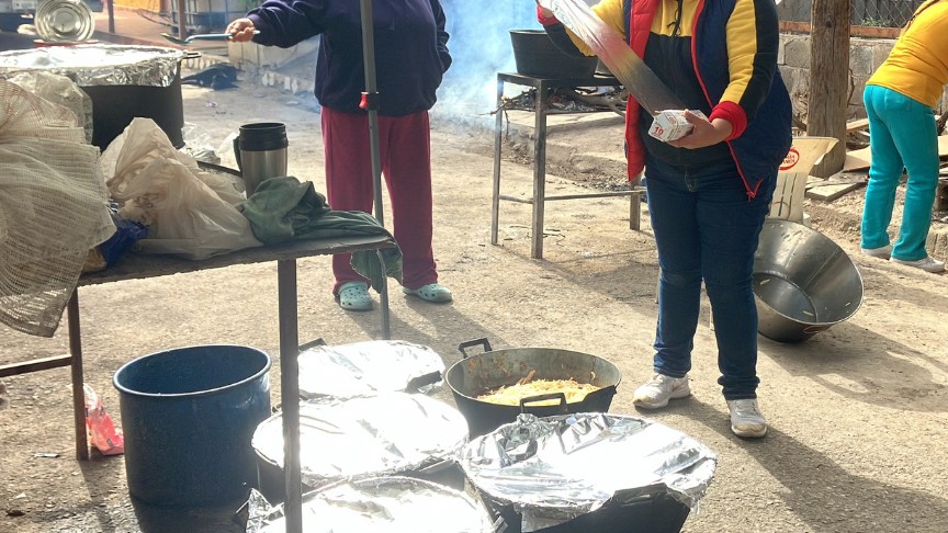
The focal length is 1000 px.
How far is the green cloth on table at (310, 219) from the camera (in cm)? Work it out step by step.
Edge pixels: (241, 205), (402, 269)
Actual size ≈ 40.8 cm
Size in pixels = √((402 - 241)² + (269 - 205)²) = 173 px
Depth = focal length · actual size / size in pixels = 1000 · 40.8 / 173 = 235.8 cm
